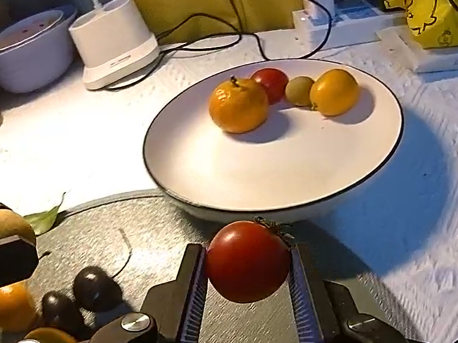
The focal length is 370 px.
When the small red tomato at x=246, y=261 is the comparison point, does the green leaf sit farther from the camera or closer to it?
A: farther
B: closer
A
Based on the photo, is the small red tomato at x=246, y=261 too wide to grip with fingers that open to 0.07 m?
A: Yes
B: No
B
In this wrist-camera shot, is the green leaf to the right or the left of the large orange at x=237, y=102?
A: left
B: right
A
From this view, does the large orange at x=237, y=102 appear wider than 0.092 m?
A: No
B: Yes
A
Depth from the camera, the small red tomato at x=246, y=261 as reference: is the large orange at x=237, y=102 closer or farther?
A: closer
B: farther
B
The large orange at x=237, y=102 stays where it is. Does the small red tomato at x=246, y=261 need to move up or down in the image to get there?
A: up
B: down
A
If the small red tomato at x=246, y=261 were pushed to the white plate at x=289, y=169, would it move closer to the viewer or farther from the viewer?
A: farther
B: closer
A
